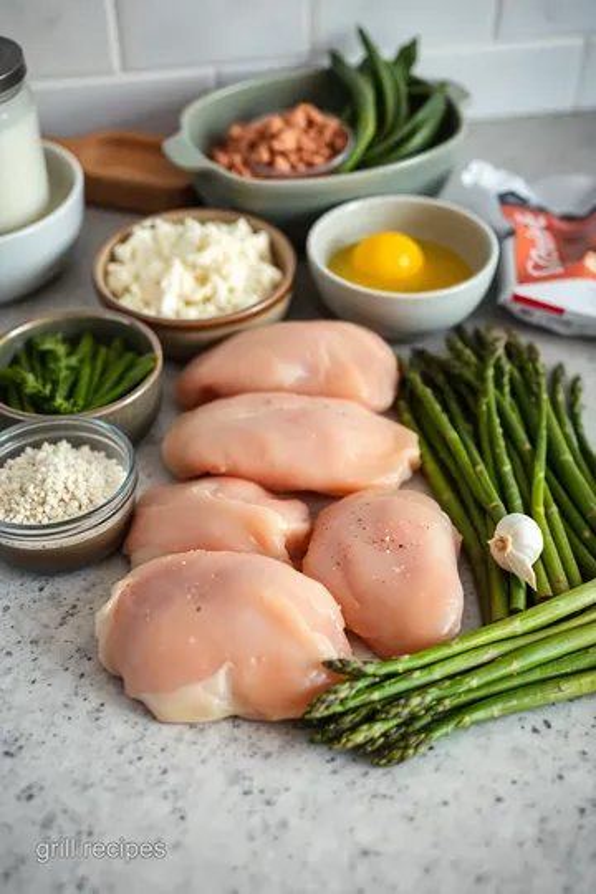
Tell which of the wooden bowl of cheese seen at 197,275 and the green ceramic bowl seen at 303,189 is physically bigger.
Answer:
The green ceramic bowl.
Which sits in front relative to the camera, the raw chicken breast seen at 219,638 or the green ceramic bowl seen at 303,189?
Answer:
The raw chicken breast.
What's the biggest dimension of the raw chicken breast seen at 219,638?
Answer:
Roughly 6.2 inches.
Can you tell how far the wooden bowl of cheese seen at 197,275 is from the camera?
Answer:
Roughly 46.7 inches.
